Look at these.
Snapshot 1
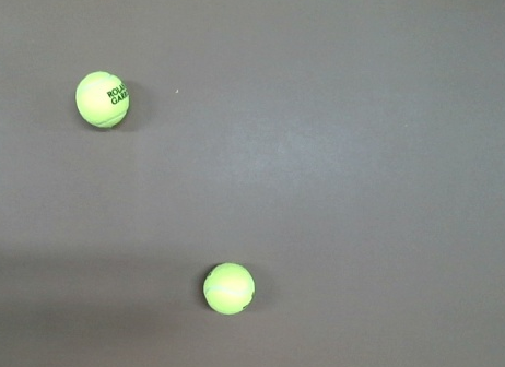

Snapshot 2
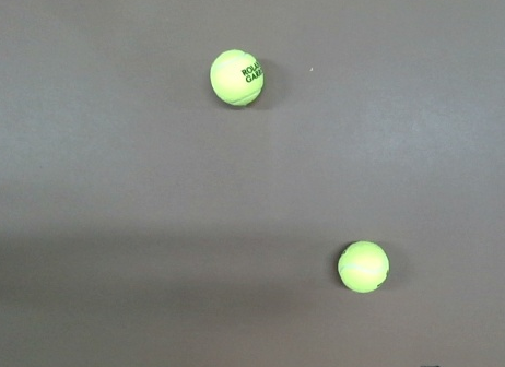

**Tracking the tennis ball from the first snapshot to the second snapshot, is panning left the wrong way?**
yes

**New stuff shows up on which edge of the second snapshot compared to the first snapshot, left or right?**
left

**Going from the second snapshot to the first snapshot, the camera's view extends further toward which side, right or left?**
right

